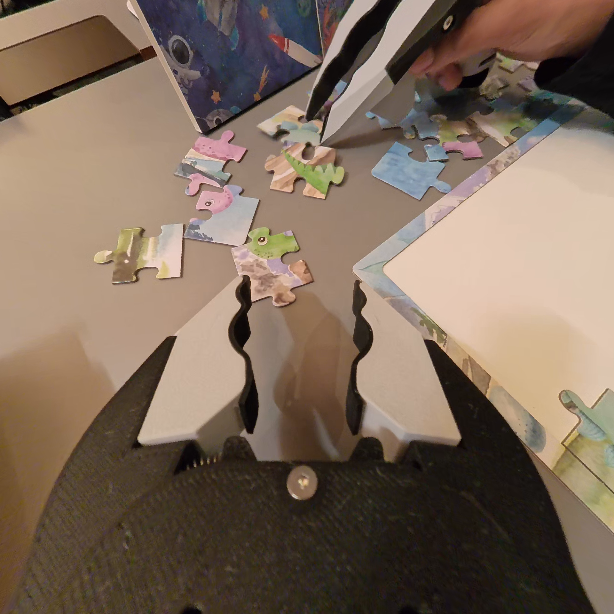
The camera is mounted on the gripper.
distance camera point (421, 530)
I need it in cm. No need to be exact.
It's roughly 4cm from the lens.
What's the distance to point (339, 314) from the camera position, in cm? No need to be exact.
Around 17cm.
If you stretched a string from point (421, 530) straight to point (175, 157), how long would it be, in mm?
roughly 274mm
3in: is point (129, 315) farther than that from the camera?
yes
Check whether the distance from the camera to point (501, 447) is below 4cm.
no
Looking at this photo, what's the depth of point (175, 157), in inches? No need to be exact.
9in or so.
